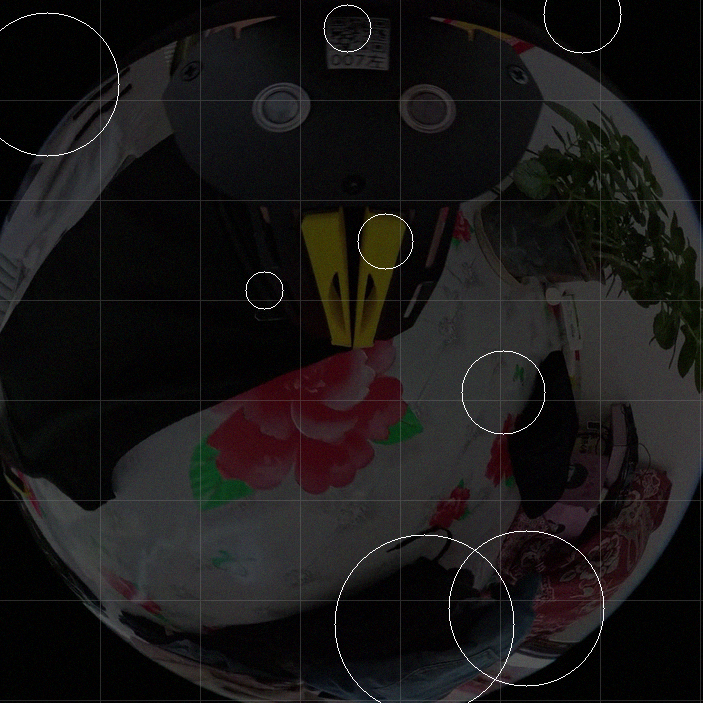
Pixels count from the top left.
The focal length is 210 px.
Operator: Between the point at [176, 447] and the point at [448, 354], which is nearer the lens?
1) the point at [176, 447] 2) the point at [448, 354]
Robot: 1)
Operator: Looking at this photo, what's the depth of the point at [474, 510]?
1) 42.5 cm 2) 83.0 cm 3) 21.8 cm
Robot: 3)
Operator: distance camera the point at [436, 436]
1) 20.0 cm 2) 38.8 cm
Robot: 1)
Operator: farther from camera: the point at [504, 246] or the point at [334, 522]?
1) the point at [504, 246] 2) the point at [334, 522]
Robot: 1)
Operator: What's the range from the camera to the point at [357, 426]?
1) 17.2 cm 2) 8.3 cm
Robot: 1)
